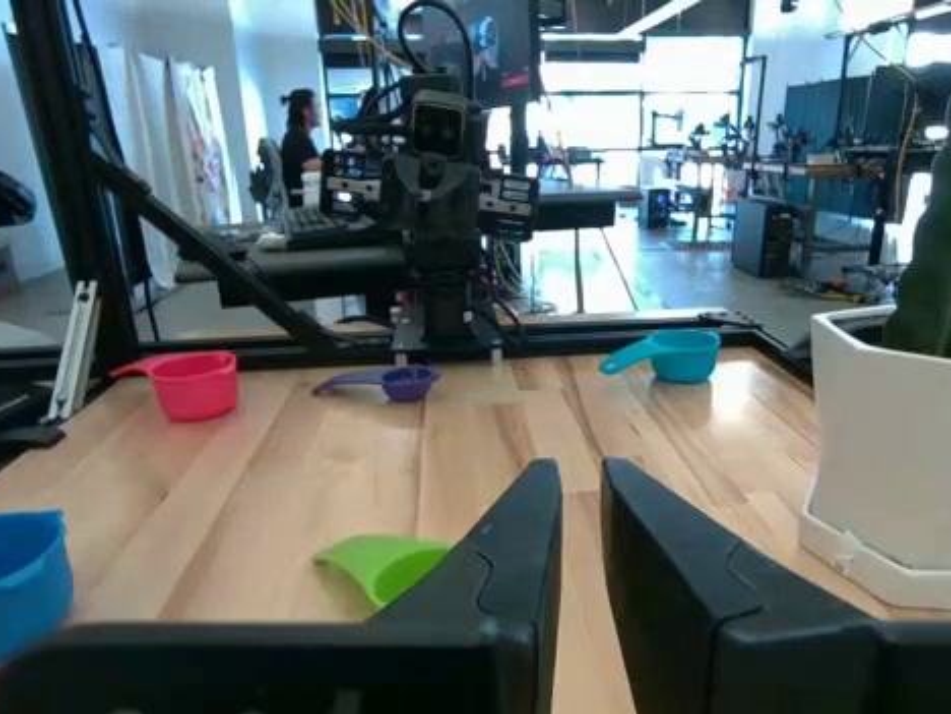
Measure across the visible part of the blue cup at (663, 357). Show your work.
Physical span ≈ 10.9 cm
Endpoints: (610, 357), (716, 357)
Span in pixels = 716 − 610 = 106 px
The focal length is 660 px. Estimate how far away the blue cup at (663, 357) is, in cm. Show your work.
Depth = focal length × physical span / span in pixels = 660 × 10.9 / 106 = 67.9 cm
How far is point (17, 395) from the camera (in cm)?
65.3
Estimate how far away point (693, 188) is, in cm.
520.2
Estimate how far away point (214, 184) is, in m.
4.540
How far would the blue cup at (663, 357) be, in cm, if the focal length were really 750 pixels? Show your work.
Depth = focal length × physical span / span in pixels = 750 × 10.9 / 106 = 77.1 cm
